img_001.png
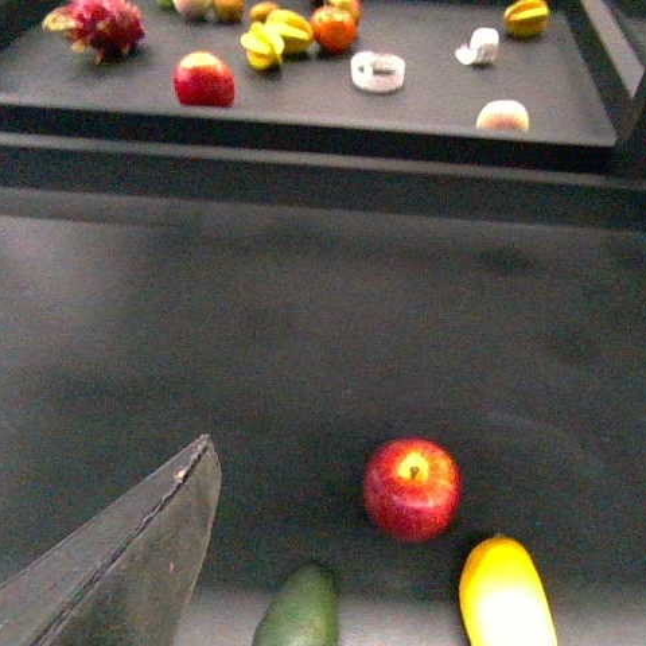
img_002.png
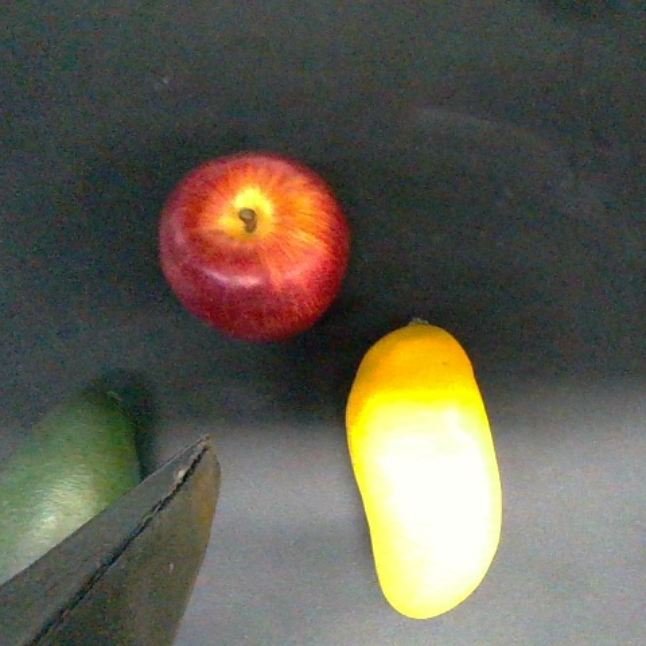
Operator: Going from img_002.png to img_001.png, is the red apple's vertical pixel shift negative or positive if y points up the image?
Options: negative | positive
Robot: negative
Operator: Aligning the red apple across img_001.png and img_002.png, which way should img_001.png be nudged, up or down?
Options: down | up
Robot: up
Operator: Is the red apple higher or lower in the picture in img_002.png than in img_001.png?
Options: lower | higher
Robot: higher
